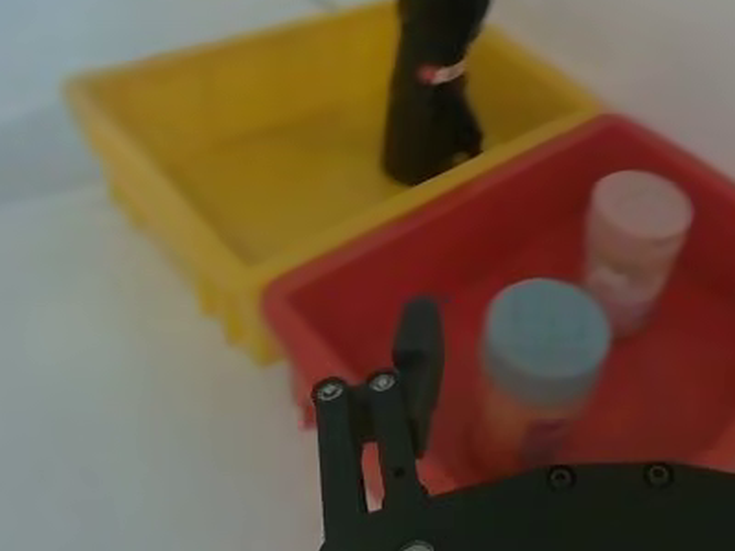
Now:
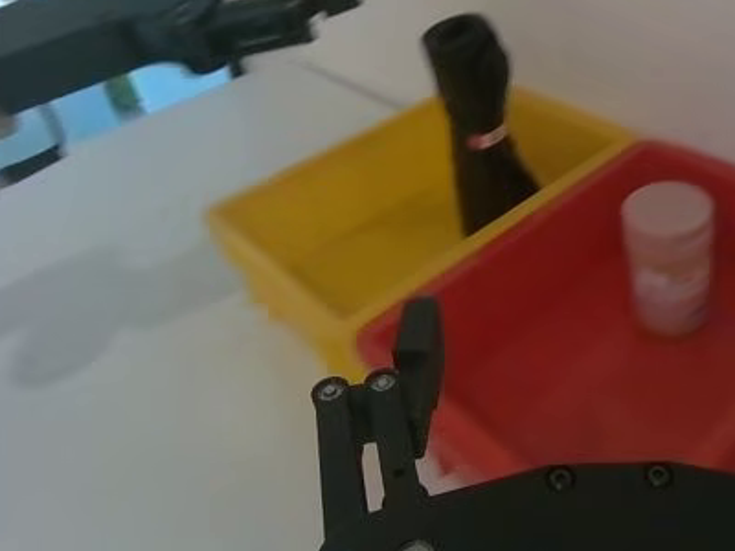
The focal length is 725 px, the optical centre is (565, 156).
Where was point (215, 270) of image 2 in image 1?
[64, 153]
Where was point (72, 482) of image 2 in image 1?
out of view
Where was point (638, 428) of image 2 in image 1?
[565, 442]
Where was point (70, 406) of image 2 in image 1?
out of view
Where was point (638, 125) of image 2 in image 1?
[607, 95]
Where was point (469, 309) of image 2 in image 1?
[395, 274]
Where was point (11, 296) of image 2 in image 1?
out of view
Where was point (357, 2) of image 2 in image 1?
out of view
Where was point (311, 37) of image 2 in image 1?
out of view
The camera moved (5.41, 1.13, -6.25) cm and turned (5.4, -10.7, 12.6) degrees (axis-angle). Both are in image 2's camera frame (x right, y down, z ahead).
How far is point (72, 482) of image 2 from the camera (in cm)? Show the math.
Same point in image 1: out of view, so can't triangulate
Estimated depth: about 38.7 cm
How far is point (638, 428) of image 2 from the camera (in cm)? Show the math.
Same point in image 1: (565, 442)
Lens distortion: small
Without the rotation = (565, 442) rotated by (-5.4, 10.7, -12.6) degrees = (779, 510)
Parallax in x = 779 - 638 = 141 px
Pixels from centre = 779 - 565 = 214 px
Depth = (focal length * move right - pixels from centre * move ahead) / parallax = (725 * 5.41 - 214 * (-6.25)) / 141 = (3922.25 - (-1337.5)) / 141 = 5259.75 / 141 = 37.3 cm
